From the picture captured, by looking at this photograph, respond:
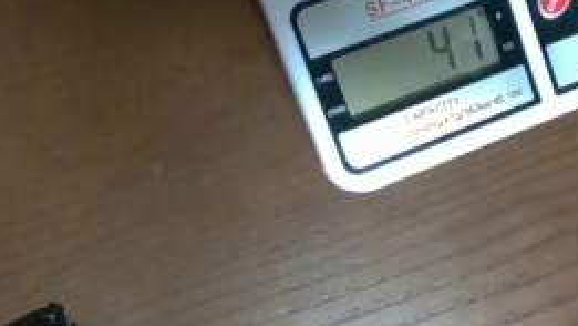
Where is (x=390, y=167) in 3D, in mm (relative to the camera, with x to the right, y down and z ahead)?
(32, 1, 224)

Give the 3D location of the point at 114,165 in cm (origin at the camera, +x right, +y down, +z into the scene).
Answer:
(-5.3, 0.0, 23.8)

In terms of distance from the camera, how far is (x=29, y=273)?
239 mm

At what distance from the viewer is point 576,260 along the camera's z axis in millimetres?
241

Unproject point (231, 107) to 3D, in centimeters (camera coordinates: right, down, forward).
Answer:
(-1.7, -1.8, 23.8)

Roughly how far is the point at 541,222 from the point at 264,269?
95mm

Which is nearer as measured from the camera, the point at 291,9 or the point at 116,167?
the point at 291,9

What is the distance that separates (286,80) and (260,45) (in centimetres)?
1.4

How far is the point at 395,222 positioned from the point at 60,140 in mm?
108

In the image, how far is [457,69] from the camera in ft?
0.724

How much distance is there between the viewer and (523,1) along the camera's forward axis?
0.218m

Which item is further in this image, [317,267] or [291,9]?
[317,267]

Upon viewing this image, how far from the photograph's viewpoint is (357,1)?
0.216 metres

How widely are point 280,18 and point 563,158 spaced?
0.356 feet

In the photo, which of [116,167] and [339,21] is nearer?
[339,21]

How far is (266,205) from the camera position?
0.785 ft

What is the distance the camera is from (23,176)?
238mm

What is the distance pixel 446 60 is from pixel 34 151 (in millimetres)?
130

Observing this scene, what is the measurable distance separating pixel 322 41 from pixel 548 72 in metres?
0.074

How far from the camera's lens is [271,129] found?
9.37 inches

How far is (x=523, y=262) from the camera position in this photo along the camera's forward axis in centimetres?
24.1
